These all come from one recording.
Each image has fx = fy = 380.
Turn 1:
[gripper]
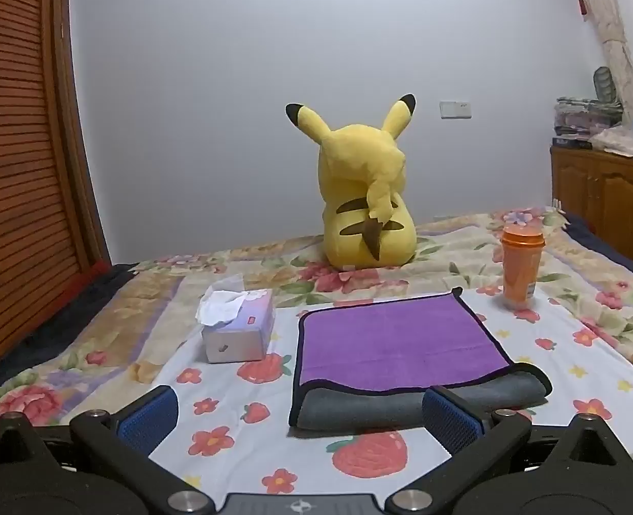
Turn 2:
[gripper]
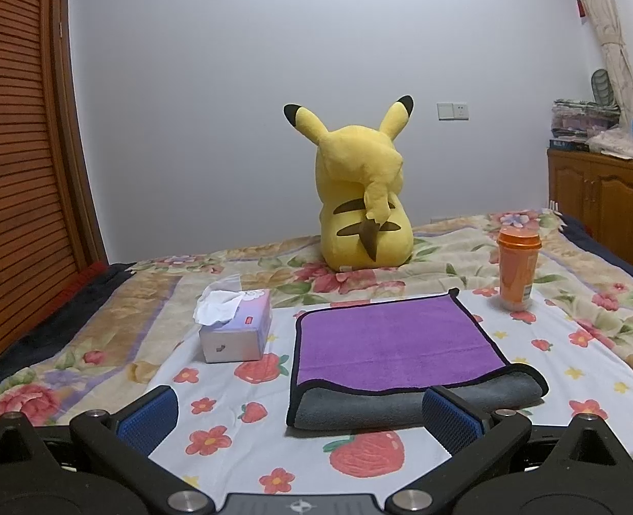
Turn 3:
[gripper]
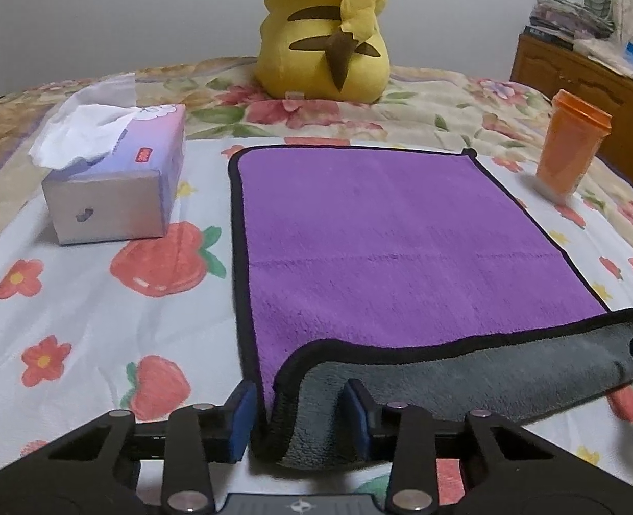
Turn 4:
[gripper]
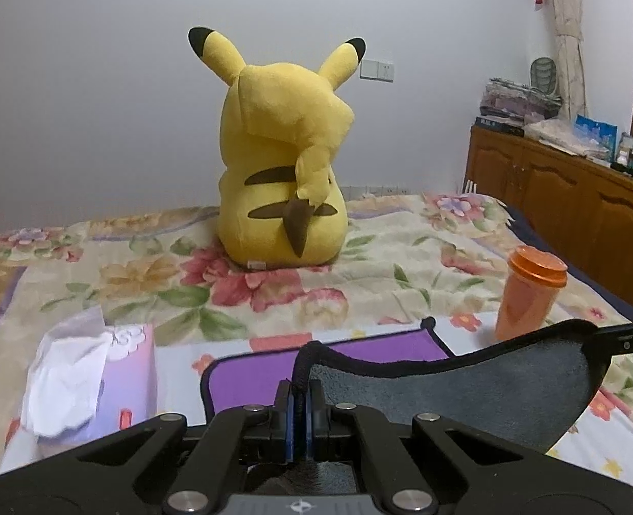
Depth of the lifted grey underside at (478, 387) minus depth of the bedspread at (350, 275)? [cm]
Approximately -45.1 cm
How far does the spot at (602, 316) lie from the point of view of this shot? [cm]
Approximately 59.2 cm
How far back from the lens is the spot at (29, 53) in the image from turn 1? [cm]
Approximately 67.4 cm
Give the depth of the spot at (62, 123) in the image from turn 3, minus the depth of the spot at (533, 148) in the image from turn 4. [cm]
-120.8 cm
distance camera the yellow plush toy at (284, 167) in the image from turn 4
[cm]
Approximately 60.7 cm
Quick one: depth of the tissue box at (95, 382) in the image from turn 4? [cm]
Approximately 25.7 cm
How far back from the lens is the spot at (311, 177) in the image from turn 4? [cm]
Approximately 57.8 cm
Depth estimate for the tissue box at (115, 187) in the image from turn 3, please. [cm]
Approximately 22.4 cm
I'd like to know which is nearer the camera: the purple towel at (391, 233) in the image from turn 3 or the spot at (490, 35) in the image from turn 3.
The purple towel at (391, 233) in the image from turn 3
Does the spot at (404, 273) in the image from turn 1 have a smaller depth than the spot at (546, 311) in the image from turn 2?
No
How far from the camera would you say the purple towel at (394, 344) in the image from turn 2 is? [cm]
Approximately 54.0 cm
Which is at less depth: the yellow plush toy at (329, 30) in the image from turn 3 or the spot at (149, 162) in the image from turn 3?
The spot at (149, 162) in the image from turn 3
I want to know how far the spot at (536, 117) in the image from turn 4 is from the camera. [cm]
Approximately 149.5 cm
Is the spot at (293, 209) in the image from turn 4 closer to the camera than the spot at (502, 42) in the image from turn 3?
Yes
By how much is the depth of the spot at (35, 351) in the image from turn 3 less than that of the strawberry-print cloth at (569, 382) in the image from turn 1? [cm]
21.7 cm
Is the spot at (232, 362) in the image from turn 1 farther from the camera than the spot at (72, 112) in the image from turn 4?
No
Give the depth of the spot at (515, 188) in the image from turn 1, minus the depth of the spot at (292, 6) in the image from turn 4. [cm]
54.0 cm
